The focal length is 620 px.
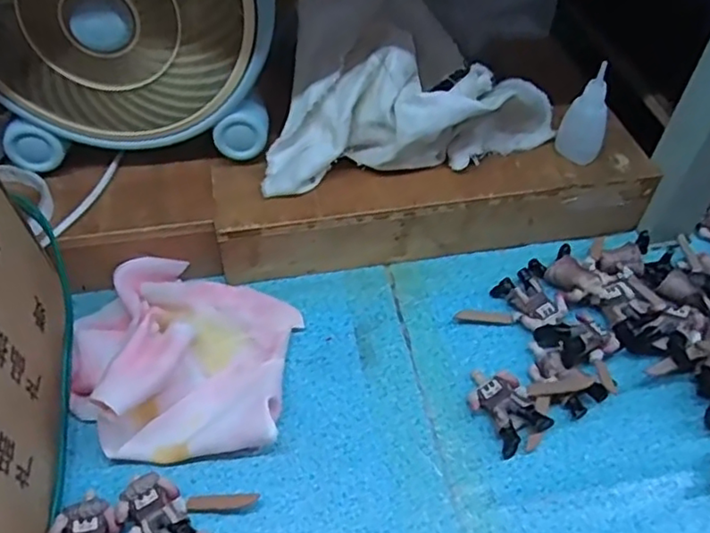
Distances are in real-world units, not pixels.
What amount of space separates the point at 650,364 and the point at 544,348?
0.251ft

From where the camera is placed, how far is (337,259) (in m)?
0.495

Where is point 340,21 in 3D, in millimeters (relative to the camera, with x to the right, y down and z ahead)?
(-11, -180, 457)

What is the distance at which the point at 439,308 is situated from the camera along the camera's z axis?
47.5 centimetres

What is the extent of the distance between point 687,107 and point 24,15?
457mm

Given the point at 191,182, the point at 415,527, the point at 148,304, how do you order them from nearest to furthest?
the point at 415,527 → the point at 148,304 → the point at 191,182

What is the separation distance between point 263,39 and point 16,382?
0.267 m

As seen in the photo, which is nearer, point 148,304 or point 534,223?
point 148,304

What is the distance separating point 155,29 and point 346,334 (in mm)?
243

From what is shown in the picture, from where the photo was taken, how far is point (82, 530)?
0.352 m

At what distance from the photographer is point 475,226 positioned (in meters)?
0.494

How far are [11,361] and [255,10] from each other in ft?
0.857

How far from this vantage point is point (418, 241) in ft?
1.633

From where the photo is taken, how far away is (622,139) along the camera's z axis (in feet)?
1.687

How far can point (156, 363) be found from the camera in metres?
0.393

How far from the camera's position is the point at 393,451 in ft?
1.324

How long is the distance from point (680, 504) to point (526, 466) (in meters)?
0.096

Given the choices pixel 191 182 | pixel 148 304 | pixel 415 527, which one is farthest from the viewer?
pixel 191 182

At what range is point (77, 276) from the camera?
48.0 cm

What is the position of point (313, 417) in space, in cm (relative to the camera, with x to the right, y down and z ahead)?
(-2.8, 10.1, 41.7)

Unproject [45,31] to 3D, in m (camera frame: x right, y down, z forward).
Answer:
(-0.193, -0.147, 0.387)

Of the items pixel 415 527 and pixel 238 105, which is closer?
pixel 415 527
